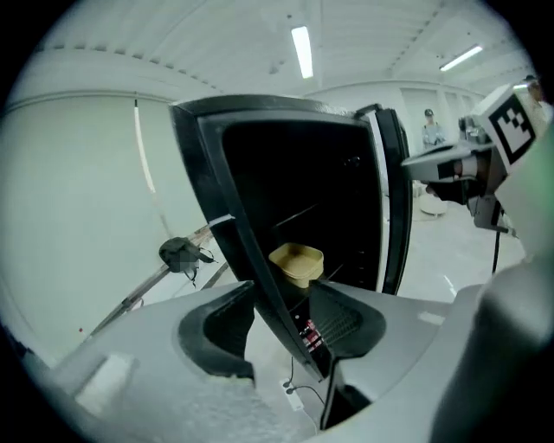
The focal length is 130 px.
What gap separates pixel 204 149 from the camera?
0.090m

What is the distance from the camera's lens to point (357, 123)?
20.5 centimetres

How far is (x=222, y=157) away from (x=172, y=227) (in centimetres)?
171.5

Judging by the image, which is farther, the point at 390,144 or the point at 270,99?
the point at 390,144

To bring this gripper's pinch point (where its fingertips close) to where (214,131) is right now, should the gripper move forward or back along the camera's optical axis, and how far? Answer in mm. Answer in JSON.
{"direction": "back", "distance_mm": 19}

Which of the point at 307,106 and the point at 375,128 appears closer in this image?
the point at 307,106

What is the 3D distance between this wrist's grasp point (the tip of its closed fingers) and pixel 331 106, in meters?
0.254

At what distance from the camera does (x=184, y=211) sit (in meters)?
1.480

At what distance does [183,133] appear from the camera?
7.9 centimetres

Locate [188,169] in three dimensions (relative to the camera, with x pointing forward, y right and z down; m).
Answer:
(0.086, -0.070, -0.039)

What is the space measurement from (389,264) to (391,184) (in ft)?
0.804

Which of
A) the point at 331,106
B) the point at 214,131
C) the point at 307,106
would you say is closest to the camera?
the point at 214,131

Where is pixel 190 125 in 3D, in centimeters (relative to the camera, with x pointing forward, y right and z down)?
(8.0, -7.0, -7.6)

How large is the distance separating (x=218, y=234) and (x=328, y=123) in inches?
8.37

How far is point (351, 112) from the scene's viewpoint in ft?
0.636

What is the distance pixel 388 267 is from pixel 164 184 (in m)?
1.996

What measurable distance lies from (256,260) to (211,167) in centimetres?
9.5

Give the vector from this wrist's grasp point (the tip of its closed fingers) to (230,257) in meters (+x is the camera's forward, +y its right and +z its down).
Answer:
(0.014, -0.055, -0.015)

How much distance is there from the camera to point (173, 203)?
1339 millimetres

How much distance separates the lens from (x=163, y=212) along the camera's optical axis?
121.0 centimetres

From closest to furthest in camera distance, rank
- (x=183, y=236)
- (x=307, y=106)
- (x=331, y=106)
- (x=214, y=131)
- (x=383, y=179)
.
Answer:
1. (x=214, y=131)
2. (x=307, y=106)
3. (x=331, y=106)
4. (x=383, y=179)
5. (x=183, y=236)

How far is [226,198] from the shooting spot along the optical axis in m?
0.105

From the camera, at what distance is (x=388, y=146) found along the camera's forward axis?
21.7 centimetres

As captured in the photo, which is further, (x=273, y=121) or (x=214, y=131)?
(x=273, y=121)

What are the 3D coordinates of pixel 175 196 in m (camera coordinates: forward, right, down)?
(1.363, -1.274, -0.282)

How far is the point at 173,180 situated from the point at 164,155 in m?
0.342

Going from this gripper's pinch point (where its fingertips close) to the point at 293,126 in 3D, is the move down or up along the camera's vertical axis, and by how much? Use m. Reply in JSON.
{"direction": "up", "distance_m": 0.171}
